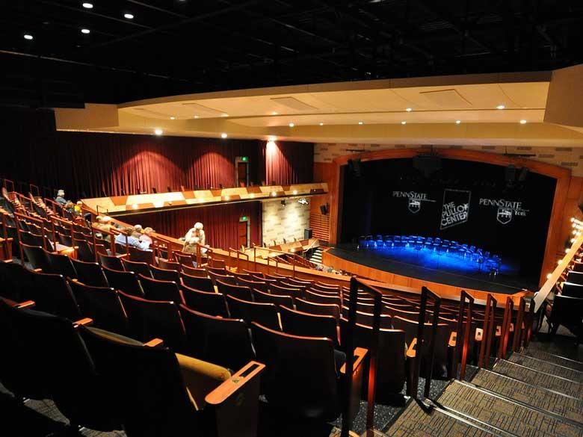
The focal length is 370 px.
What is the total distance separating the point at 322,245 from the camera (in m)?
17.8

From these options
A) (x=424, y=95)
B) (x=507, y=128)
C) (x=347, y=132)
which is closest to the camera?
(x=424, y=95)

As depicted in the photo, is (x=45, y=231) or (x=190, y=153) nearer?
(x=45, y=231)

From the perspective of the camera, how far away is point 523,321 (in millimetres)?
5750

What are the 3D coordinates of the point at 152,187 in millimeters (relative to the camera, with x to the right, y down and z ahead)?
(-4637, -1044, 12328)

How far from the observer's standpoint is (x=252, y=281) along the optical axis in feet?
16.1

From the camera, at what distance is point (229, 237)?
15.2 m

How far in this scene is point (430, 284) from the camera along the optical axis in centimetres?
1129

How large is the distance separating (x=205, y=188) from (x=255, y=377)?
12.6 m

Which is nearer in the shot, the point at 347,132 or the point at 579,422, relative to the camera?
the point at 579,422

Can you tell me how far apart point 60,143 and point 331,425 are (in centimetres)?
1086

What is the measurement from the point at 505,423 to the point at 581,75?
3077mm

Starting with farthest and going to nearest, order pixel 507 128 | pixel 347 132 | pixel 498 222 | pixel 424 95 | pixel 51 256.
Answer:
pixel 498 222 > pixel 347 132 > pixel 507 128 > pixel 424 95 > pixel 51 256

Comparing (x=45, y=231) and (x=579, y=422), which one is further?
(x=45, y=231)

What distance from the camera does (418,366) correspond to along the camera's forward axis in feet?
8.41

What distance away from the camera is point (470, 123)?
9.54 meters

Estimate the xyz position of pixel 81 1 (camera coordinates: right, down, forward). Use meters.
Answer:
(-3.08, -3.20, 5.45)

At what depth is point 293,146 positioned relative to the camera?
1669 cm

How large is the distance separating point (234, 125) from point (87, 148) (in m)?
4.26

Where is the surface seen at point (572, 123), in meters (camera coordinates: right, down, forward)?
(2.62, -0.88, 3.45)

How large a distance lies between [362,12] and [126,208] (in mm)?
8319

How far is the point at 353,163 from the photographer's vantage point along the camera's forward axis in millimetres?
16188

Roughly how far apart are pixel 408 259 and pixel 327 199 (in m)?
4.79
